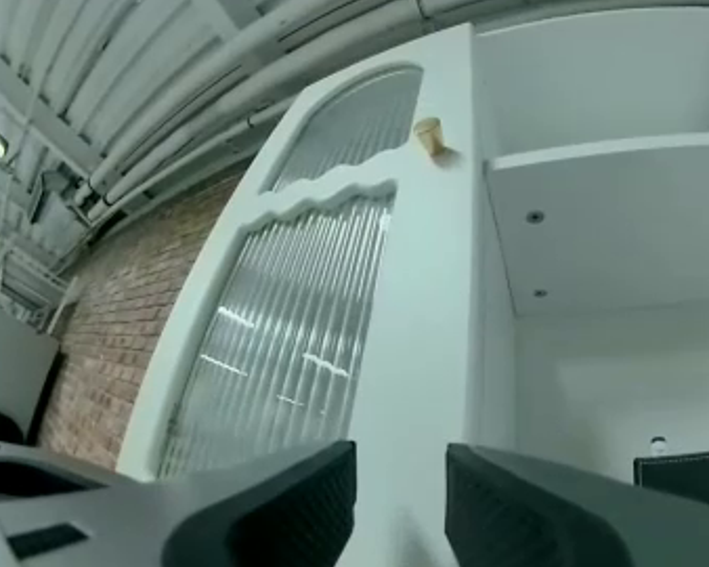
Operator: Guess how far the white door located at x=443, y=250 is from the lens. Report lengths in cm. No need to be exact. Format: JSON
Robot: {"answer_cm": 17}
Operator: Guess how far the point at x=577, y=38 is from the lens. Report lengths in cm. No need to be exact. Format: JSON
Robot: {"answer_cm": 31}
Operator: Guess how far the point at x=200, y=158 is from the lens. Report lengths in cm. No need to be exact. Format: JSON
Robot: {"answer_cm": 171}
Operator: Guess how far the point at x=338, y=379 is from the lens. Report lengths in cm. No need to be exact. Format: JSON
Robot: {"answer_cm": 18}
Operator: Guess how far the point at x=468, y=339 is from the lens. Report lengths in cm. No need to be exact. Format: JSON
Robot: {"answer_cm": 14}
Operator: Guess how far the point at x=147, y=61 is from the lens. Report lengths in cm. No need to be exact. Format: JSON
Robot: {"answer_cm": 148}
